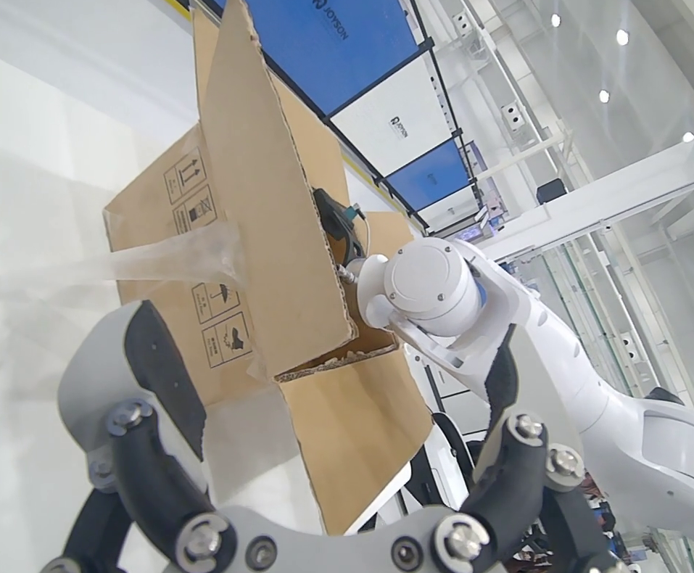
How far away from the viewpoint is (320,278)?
0.606 ft

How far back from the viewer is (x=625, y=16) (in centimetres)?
661.2

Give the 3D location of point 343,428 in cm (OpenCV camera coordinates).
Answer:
(-0.3, 12.4, 29.4)

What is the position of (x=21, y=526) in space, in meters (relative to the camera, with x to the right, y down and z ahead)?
(-0.226, 0.165, 0.206)

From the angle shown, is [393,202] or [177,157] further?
[393,202]

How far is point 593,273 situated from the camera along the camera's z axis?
26.832ft

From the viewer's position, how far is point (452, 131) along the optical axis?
3953mm

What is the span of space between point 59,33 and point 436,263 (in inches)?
61.38

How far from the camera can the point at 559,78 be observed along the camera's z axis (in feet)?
26.058

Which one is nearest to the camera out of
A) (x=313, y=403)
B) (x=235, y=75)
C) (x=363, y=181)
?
(x=235, y=75)

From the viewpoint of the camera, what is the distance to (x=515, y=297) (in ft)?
0.982

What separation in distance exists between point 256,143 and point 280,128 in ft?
0.093

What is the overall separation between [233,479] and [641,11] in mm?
9969

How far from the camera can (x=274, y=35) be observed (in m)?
2.348

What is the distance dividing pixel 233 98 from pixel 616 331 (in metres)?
10.148

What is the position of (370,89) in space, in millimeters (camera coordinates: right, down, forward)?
(201, -1684, 3043)

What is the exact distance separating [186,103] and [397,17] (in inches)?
69.12

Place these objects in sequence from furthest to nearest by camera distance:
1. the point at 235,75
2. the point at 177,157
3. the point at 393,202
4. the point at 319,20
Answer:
the point at 393,202 → the point at 319,20 → the point at 177,157 → the point at 235,75

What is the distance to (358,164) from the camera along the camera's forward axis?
12.992 ft

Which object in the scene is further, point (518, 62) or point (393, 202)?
point (518, 62)

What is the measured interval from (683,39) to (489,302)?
923.1cm

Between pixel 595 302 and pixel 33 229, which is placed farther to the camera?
pixel 595 302

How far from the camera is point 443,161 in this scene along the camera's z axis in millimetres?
4462
